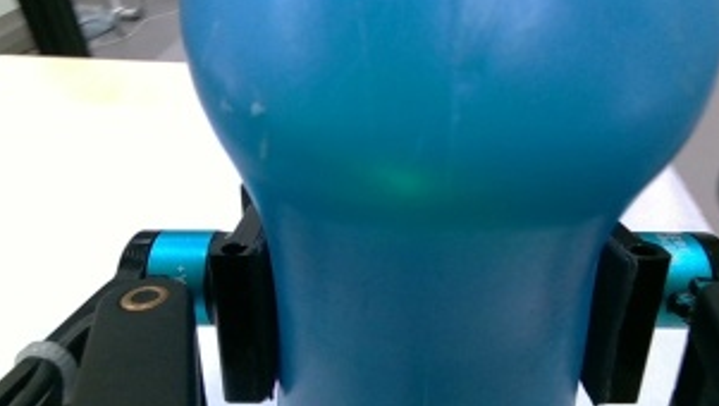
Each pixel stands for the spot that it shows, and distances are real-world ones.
1. From the spot at pixel <77, 39>, how far is the spot at pixel <655, 306>? No need to be exact.
About 55 inches.
2. In this image, is the spot at pixel <166, 283> over 2.2 inches away from the camera? Reply YES or NO.
YES
3. Tell me if the spot at pixel <693, 163> is nearer to the camera than 41 inches. Reply YES or NO.
NO
4. Along the viewing direction, how far away is the spot at pixel <655, 306>? No need to be exact.
Depth: 3 inches.
